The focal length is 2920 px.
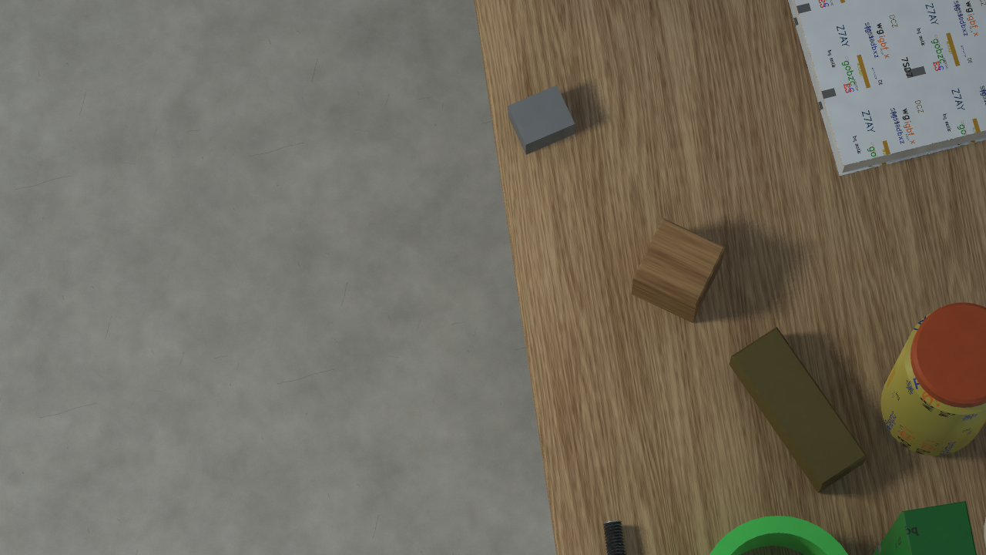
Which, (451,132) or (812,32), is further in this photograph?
(451,132)

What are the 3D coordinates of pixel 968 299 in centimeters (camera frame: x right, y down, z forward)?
(30.0, 1.4, 184.0)

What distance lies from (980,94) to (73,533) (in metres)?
1.166

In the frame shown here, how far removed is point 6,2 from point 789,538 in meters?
1.328

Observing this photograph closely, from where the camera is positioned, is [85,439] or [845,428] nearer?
[845,428]

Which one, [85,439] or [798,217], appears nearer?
[798,217]

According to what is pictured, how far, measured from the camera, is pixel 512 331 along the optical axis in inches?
108.37

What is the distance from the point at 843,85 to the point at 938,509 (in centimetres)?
34.3

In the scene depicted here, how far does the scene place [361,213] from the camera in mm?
2785

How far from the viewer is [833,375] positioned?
72.00 inches

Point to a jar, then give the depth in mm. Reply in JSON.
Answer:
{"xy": [939, 382], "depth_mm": 1673}

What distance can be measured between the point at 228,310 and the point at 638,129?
0.964 m

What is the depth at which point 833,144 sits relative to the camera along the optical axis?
6.121 ft

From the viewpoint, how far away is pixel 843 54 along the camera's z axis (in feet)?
6.094

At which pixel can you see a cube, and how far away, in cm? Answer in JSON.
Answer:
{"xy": [677, 270], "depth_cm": 180.3}

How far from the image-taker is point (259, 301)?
2764mm

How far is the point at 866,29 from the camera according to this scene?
6.106 feet

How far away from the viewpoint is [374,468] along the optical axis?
272.2 cm

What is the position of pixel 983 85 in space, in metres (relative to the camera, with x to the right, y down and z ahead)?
(0.311, -0.122, 1.850)
